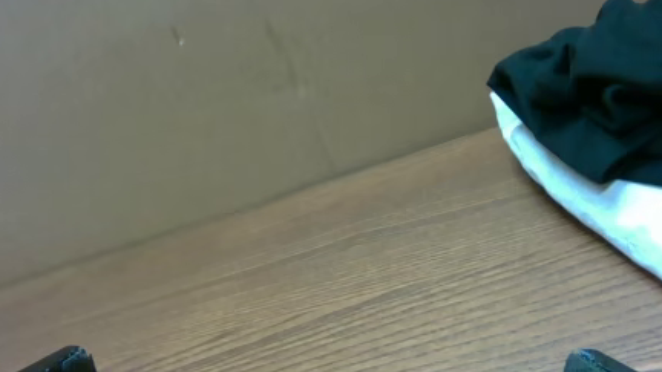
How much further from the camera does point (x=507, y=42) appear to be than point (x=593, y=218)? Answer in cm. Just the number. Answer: 21.1
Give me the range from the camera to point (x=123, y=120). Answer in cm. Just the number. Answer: 62.2
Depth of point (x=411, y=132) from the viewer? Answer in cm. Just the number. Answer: 61.6
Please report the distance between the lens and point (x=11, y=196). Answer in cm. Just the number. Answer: 69.3
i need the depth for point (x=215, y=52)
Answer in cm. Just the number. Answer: 57.2
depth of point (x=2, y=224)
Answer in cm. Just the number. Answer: 72.1
